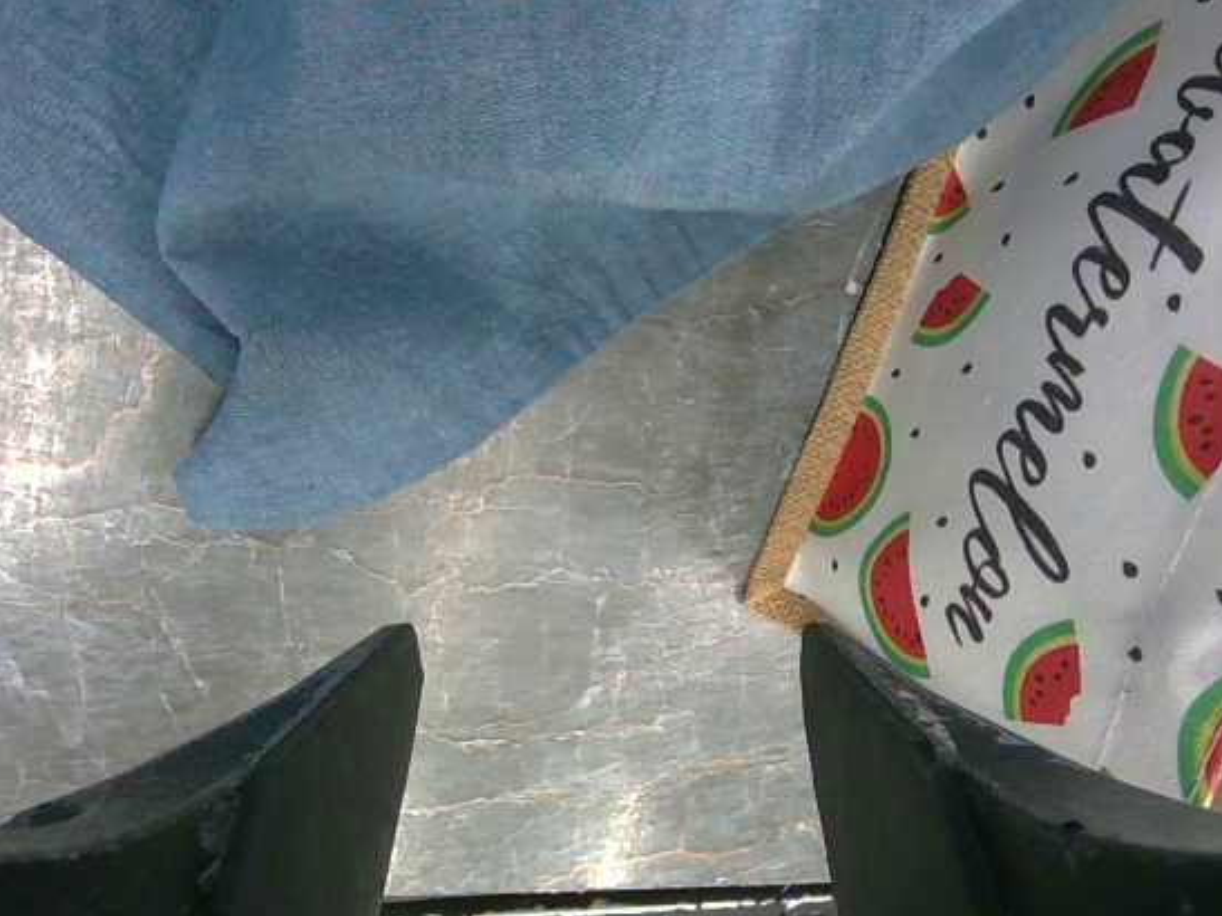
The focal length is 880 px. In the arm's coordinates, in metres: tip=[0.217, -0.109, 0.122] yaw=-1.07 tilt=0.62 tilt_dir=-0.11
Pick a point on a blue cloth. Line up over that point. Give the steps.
Blue cloth: pixel (385, 206)
Where the gripper would land: (456, 457)
Offset right in the picture ≈ -0.015 m
Offset up in the picture ≈ 0.068 m
Picture right, in the arm's axes = (cos(yaw), sin(yaw)) = (cos(-1.07), sin(-1.07)) = (0.480, -0.877)
Picture up, in the arm's axes = (-sin(yaw), cos(yaw)) = (0.877, 0.480)
Move = offset right × picture right + offset up × picture up = -0.015 × (0.480, -0.877) + 0.068 × (0.877, 0.480) = (0.052, 0.046) m
New position = tip + move = (0.217, -0.109) + (0.052, 0.046) = (0.269, -0.063) m
Distance to move = √(0.052² + 0.046²) = 0.069 m
Lined up to begin with (within 0.02 m)? 0.069 ≥ 0.02, so no
